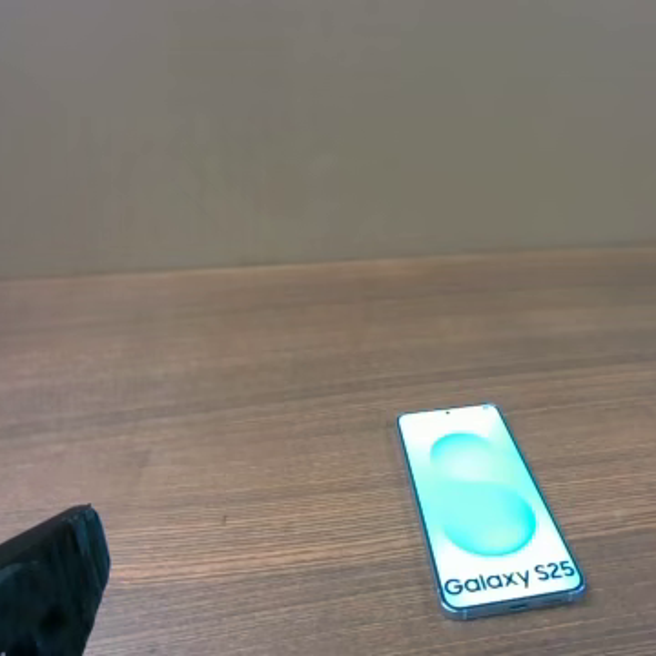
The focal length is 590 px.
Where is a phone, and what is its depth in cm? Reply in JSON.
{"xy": [503, 563], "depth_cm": 29.0}
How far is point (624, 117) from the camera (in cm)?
60.4
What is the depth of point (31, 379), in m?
0.438
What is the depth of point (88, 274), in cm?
60.1
